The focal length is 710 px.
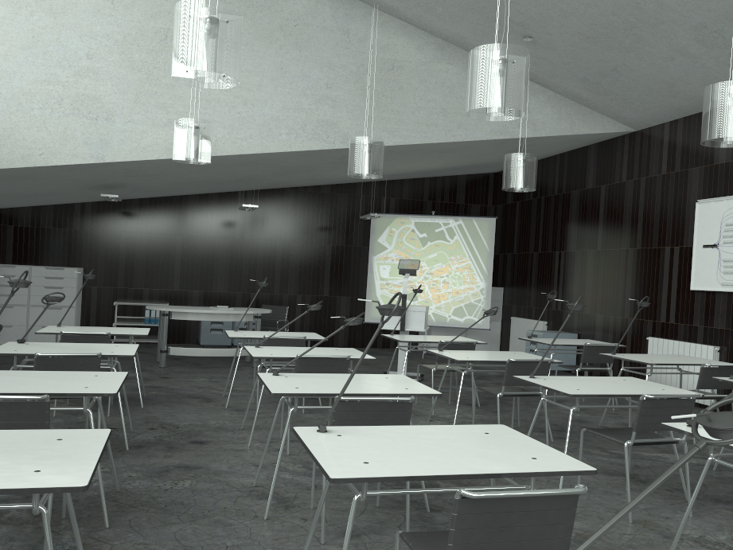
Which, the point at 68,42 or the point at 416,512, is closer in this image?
the point at 416,512

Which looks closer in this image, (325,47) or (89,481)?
(89,481)

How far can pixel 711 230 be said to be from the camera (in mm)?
7492

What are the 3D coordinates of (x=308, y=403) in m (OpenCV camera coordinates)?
(-0.56, 1.24, 6.80)

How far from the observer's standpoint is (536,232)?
11.2 metres

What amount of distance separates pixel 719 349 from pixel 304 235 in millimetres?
6728

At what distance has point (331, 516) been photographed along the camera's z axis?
366cm

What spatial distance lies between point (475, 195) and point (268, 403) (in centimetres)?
721

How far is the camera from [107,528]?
132 inches

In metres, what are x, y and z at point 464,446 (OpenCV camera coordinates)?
(0.35, 0.62, 2.54)

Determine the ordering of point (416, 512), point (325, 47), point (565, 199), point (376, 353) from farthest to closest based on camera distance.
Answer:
1. point (376, 353)
2. point (565, 199)
3. point (325, 47)
4. point (416, 512)

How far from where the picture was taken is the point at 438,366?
22.5 feet

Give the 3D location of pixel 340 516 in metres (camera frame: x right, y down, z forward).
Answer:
(-0.14, 1.26, 3.66)

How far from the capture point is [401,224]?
37.5 feet

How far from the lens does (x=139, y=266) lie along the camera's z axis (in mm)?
11196

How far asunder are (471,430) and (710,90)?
10.3 ft

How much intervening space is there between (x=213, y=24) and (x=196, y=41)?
13 cm

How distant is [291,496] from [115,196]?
6267mm

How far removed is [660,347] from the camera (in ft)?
26.5

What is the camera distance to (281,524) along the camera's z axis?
138 inches

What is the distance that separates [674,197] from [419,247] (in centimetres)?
423

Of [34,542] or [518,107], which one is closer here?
[34,542]

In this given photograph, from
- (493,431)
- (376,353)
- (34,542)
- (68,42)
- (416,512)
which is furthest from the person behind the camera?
(376,353)
